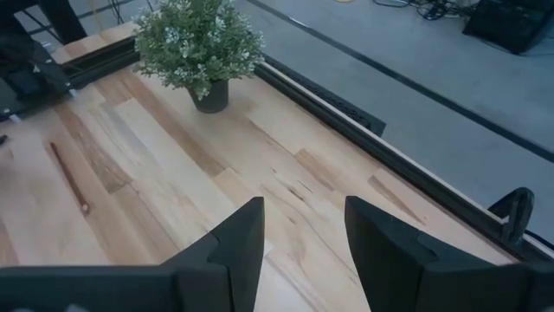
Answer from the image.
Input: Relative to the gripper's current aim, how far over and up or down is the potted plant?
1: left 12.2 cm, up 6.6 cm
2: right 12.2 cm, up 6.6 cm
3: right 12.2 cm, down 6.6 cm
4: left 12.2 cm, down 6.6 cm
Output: 1
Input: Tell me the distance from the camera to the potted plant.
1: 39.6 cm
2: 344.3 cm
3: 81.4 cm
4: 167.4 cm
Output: 1
